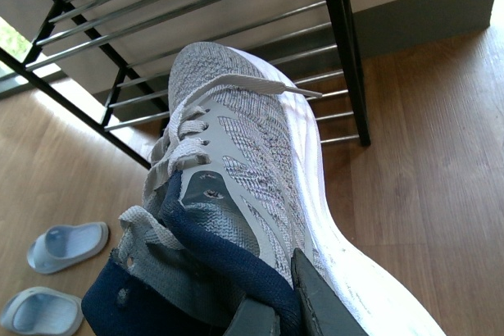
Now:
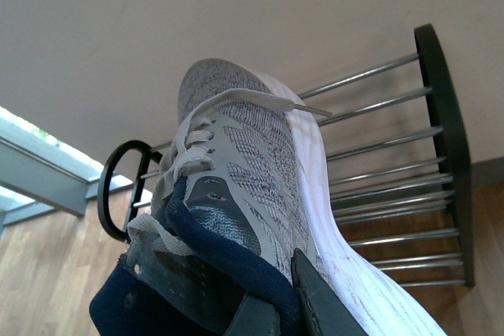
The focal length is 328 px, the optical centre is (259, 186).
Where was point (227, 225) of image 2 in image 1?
moved
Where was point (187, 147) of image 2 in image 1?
moved
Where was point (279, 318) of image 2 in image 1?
on the gripper
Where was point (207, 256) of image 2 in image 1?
on the gripper
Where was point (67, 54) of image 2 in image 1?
out of view
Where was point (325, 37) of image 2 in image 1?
out of view
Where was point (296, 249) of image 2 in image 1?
on the gripper
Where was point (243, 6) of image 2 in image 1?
out of view
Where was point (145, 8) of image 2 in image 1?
out of view
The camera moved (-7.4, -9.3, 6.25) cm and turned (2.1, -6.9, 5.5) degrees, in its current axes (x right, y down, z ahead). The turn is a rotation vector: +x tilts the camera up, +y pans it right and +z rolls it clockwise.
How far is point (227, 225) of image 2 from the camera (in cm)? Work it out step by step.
In image 1: it moved, so can't triangulate
Estimated depth ~ 9.1 cm
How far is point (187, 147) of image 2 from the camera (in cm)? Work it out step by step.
In image 1: it moved, so can't triangulate
Estimated depth ~ 13.4 cm
